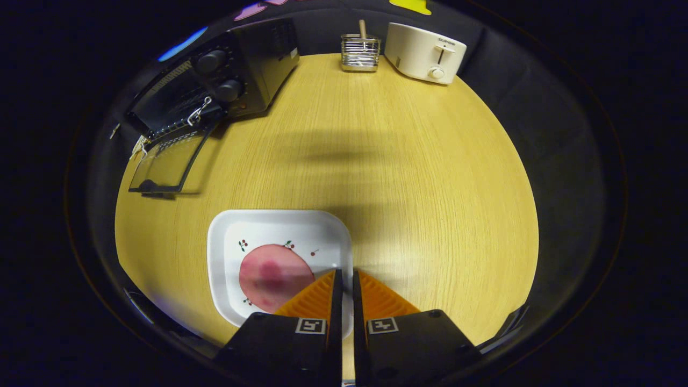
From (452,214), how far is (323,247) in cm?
14.4

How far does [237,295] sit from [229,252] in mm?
59

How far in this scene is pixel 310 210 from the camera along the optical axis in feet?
0.534

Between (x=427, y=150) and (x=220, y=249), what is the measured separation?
280 mm

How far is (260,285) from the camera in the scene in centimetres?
14.4

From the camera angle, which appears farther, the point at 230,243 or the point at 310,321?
the point at 230,243

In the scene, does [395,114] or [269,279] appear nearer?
[269,279]

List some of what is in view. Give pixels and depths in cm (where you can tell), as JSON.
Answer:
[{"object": "wooden table", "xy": [430, 188], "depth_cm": 18.1}, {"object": "wire rack", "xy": [359, 53]}, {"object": "white pop-up toaster", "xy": [425, 52]}]

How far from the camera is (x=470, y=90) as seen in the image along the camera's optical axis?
0.846 feet

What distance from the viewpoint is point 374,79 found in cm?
24.7

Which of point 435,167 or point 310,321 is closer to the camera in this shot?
point 310,321

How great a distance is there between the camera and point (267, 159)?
0.626 feet

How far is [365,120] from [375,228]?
15.7 centimetres

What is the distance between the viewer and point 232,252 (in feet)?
0.514

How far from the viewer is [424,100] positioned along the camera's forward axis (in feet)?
0.745

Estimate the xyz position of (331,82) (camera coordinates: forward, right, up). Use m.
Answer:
(0.243, -0.031, 0.239)

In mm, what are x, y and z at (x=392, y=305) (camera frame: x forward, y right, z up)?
(88, 26, -73)

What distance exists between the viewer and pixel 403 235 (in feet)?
0.546
